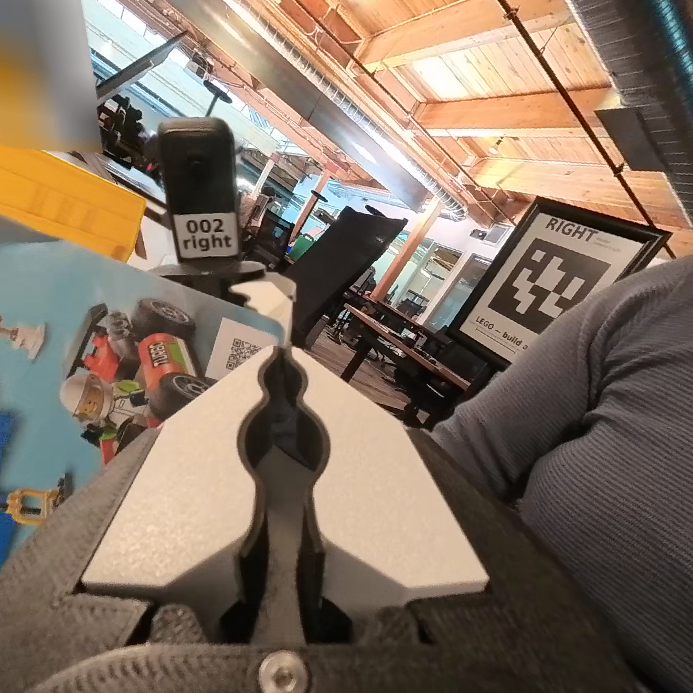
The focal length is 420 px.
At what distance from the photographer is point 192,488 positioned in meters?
0.074

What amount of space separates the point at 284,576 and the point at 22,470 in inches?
5.73

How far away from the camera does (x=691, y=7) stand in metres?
2.591

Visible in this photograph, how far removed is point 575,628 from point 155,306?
0.431ft

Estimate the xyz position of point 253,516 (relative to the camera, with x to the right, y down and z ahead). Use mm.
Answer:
(-17, 30, 70)

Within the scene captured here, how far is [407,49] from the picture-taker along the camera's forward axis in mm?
4844

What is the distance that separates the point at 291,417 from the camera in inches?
13.21

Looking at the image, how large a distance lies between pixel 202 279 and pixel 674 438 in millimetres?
300

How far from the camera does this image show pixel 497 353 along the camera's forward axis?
90.1 centimetres

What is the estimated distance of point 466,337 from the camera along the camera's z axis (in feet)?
3.120

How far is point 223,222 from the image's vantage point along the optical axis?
0.277 meters

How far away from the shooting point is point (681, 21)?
2.604 m

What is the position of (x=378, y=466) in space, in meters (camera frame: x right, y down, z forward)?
(0.006, 0.025, 0.085)

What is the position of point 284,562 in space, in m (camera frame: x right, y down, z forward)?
(-0.035, 0.118, 0.215)

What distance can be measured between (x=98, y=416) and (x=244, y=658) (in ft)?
0.317

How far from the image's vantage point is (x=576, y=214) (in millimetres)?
873
